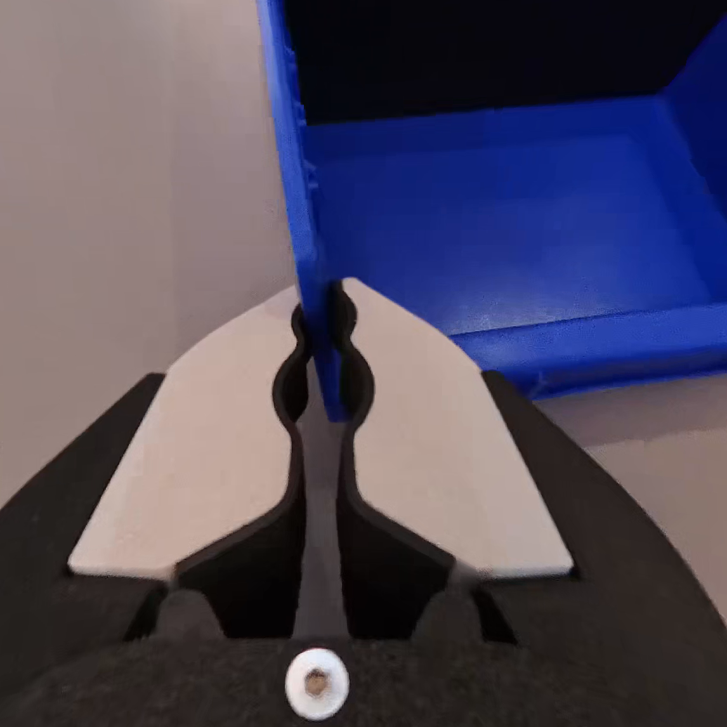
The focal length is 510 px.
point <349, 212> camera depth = 22.7 centimeters
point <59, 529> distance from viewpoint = 6.6 centimeters
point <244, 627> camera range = 16.6 centimeters
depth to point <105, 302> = 20.1 centimeters
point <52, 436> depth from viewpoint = 18.2 centimeters
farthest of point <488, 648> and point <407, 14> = Point <407, 14>
